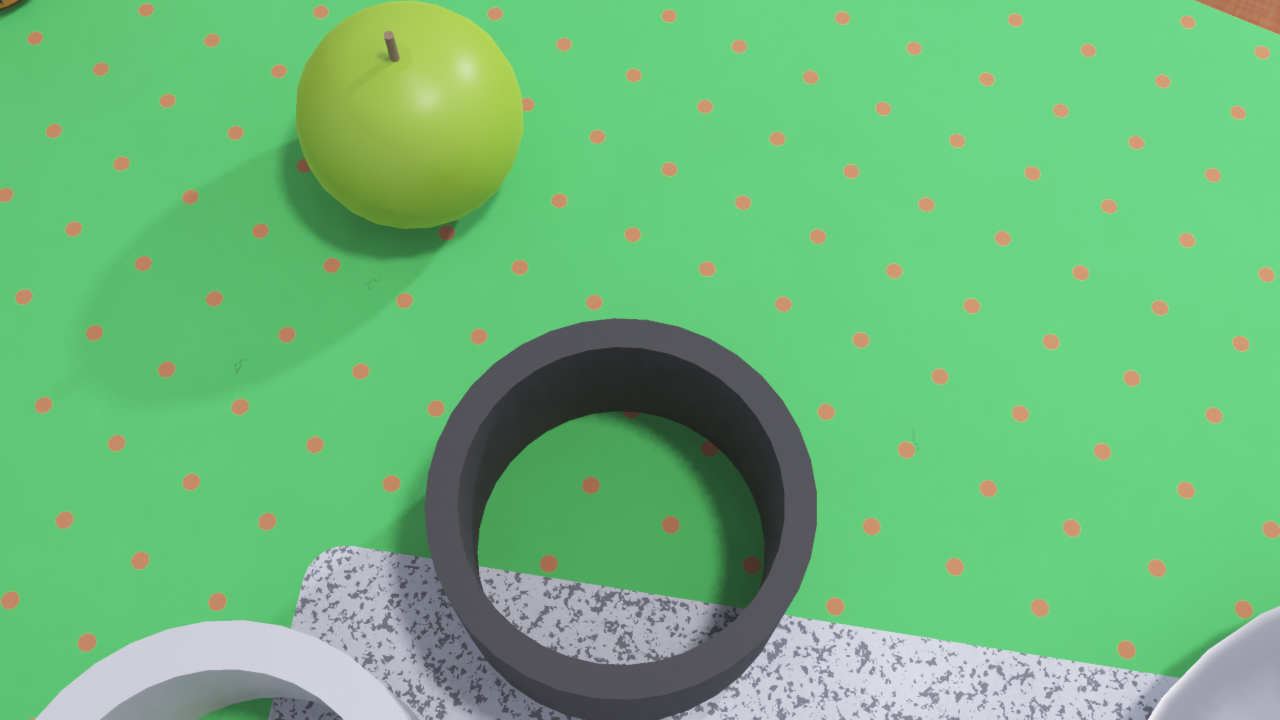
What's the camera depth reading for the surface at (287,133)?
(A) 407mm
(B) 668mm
A
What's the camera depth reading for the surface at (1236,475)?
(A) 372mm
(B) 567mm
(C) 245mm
A
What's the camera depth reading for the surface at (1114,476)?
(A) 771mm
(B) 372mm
B
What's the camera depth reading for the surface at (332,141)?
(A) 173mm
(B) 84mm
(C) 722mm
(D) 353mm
D
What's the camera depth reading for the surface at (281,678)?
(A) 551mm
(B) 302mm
B
